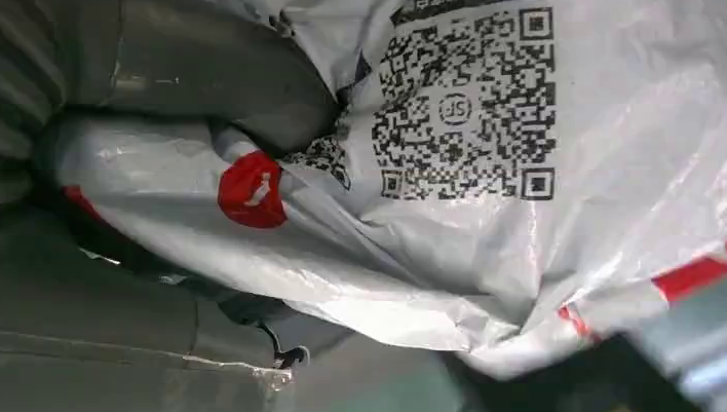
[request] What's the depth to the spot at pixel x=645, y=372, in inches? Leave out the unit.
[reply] 13.6
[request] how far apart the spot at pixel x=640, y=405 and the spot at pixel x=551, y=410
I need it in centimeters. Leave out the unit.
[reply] 6.0
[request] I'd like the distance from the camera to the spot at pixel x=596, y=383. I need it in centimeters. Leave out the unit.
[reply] 34.5
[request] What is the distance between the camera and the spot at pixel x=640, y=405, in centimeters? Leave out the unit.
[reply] 32.9
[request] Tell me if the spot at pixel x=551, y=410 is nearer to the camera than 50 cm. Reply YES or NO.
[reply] YES
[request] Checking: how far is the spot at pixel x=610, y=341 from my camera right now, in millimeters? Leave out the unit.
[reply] 366
